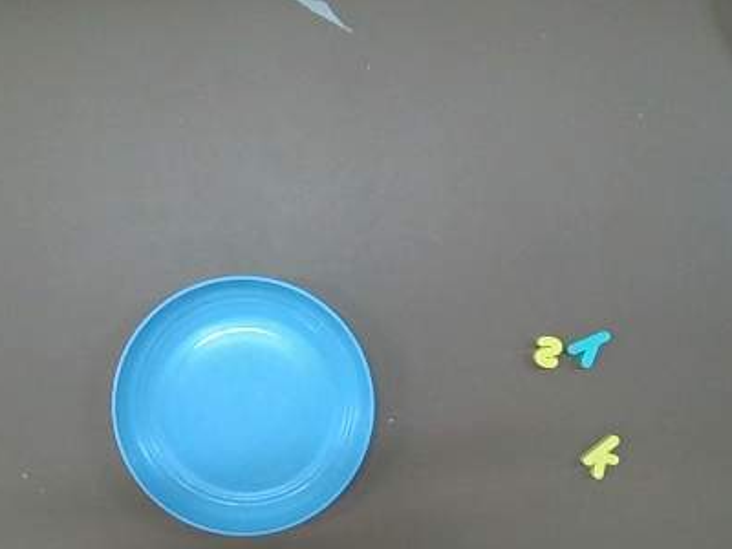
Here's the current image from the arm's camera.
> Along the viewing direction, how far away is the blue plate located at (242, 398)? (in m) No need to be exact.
0.55 meters.
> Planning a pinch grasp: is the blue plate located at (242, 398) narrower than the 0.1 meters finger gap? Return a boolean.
False
